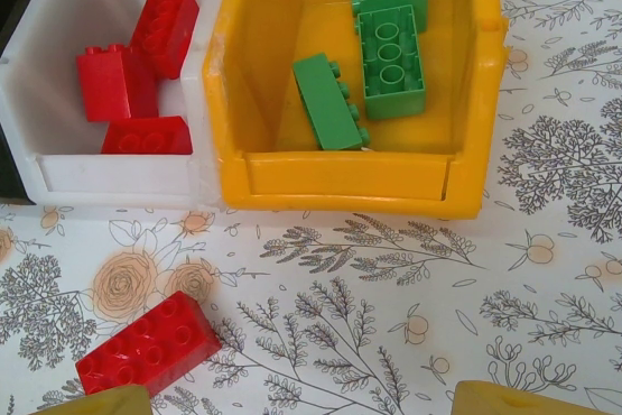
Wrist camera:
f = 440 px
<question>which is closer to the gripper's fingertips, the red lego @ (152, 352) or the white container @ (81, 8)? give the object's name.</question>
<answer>red lego</answer>
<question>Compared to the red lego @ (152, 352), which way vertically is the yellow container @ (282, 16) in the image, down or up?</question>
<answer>up</answer>
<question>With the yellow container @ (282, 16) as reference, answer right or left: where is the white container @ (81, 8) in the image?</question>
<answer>left</answer>
